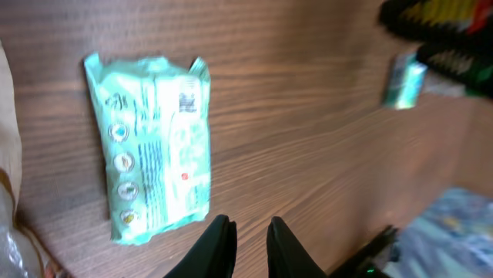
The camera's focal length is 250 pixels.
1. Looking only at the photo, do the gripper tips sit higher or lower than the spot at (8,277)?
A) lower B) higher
B)
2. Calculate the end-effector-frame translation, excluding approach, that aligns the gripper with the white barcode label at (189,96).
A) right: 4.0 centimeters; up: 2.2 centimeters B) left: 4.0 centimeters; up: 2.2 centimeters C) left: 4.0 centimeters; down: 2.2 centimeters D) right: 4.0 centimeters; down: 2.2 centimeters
B)
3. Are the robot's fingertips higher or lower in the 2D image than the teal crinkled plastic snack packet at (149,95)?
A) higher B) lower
B)
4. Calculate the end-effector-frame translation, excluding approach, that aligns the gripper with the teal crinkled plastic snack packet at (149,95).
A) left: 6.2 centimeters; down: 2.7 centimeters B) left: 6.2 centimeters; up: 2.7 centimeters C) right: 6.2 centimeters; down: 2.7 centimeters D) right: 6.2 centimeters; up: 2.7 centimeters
B)
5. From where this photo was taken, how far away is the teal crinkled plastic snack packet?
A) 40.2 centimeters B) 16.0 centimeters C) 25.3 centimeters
B)
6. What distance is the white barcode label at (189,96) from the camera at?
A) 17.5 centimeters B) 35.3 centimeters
A)
